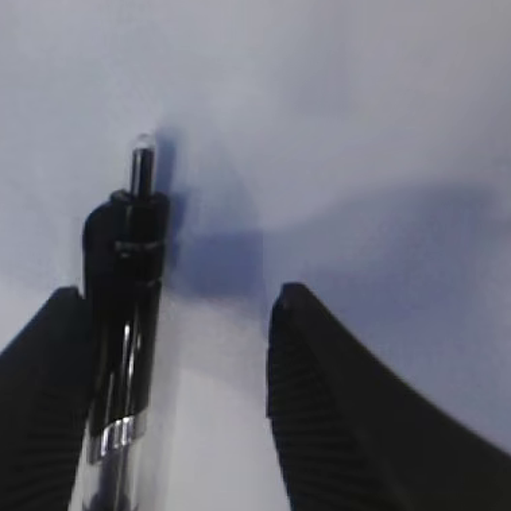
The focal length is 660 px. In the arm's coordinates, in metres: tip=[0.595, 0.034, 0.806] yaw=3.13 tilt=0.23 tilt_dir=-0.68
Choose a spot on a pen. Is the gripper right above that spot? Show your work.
Pen: at (123, 367)
Spot straight below the gripper: (182, 279)
Error right in the picture ≈ -0.010 m
Error up in the picture ≈ -0.014 m
Picture right, in the arm's axes = (cos(yaw), sin(yaw)) = (cos(3.13), sin(3.13)) = (-1.000, 0.012)
Picture up, in the arm's axes = (-sin(yaw), cos(yaw)) = (-0.012, -1.000)
Move = error right × picture right + error up × picture up = -0.010 × (-1.000, 0.012) + (-0.014) × (-0.012, -1.000) = (0.010, 0.014) m
New position = tip + move = (0.595, 0.034) + (0.010, 0.014) = (0.605, 0.048) m
Distance to move = √(0.010² + 0.014²) = 0.017 m
Lined up (within 0.02 m)? 0.017 < 0.02, so yes
